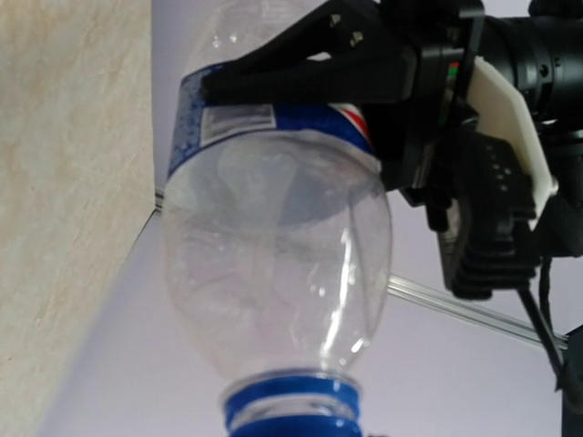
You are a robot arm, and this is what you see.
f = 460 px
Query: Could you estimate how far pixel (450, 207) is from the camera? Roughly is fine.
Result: 0.16 meters
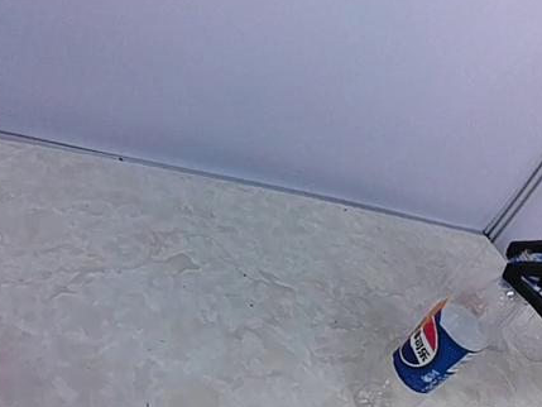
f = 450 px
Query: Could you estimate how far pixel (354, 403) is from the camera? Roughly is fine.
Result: 0.43 meters
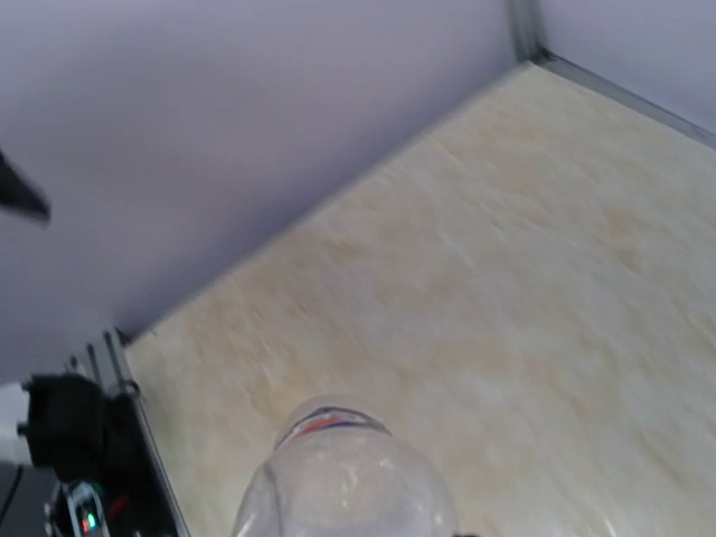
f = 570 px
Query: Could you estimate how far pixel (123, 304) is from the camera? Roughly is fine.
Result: 0.73 meters
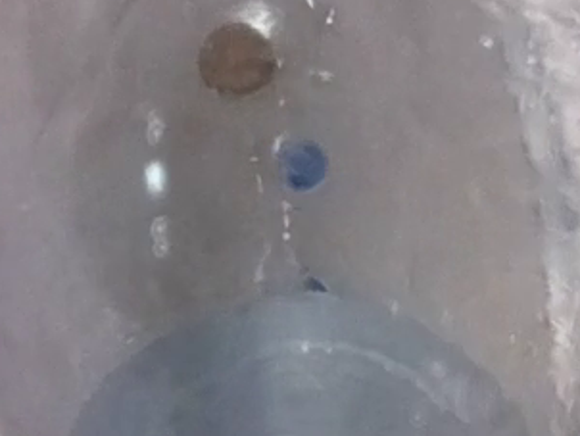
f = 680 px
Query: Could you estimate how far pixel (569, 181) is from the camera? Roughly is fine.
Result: 0.33 meters
